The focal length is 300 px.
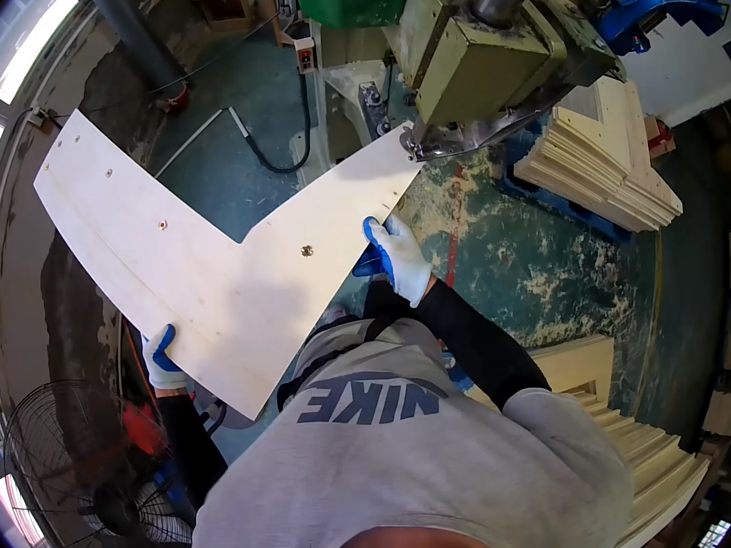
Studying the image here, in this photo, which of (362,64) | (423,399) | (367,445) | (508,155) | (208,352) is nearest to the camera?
(367,445)

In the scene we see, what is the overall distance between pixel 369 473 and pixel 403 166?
0.416m

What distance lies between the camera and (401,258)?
0.399 m

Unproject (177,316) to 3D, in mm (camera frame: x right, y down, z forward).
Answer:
(-294, 66, 391)

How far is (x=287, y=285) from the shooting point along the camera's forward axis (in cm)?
41.6

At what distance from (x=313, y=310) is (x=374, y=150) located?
0.264 metres

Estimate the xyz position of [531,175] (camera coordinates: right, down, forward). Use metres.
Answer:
(0.857, -0.514, 1.306)

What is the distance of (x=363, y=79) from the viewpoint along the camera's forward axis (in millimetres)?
604

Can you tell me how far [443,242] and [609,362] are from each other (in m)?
1.200

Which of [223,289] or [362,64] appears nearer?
[223,289]

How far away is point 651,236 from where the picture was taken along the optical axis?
1627 millimetres

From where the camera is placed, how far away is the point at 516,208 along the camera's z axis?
5.018ft

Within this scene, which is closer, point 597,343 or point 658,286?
point 597,343

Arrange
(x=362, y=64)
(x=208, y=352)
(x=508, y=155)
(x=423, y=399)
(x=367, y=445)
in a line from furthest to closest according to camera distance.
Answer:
(x=508, y=155) > (x=362, y=64) > (x=208, y=352) > (x=423, y=399) > (x=367, y=445)

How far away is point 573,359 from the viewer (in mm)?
1210

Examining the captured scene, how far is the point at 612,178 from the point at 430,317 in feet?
4.636

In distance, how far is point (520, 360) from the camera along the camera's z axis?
36.7 cm

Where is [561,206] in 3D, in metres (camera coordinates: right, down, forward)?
(1.173, -0.409, 1.471)

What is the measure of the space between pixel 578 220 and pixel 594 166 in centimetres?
61.7

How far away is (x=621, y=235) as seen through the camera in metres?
1.590

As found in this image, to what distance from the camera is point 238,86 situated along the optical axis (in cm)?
141.0

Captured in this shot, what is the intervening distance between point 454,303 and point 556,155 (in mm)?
1153

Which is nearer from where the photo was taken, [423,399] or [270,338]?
[423,399]
